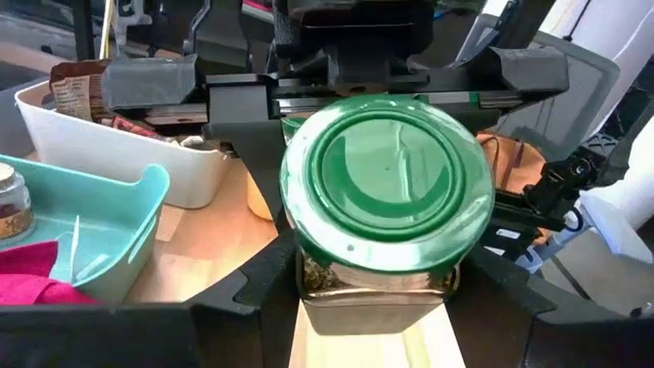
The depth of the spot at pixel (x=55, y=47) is 246.4 cm.
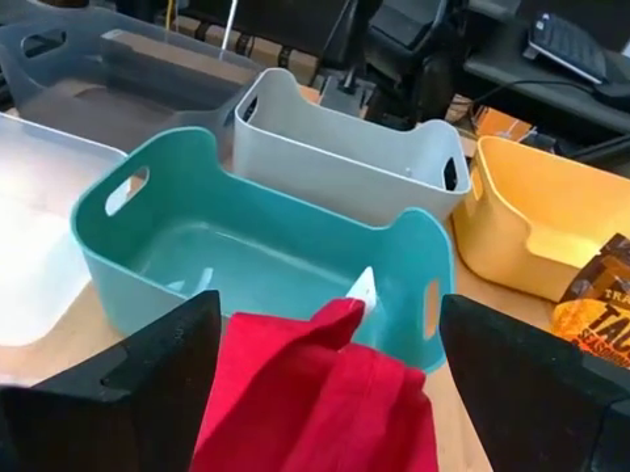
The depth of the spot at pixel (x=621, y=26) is 258.4 cm.
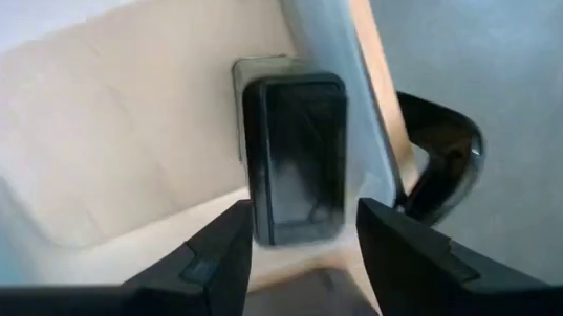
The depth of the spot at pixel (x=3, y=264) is 18.7 cm.
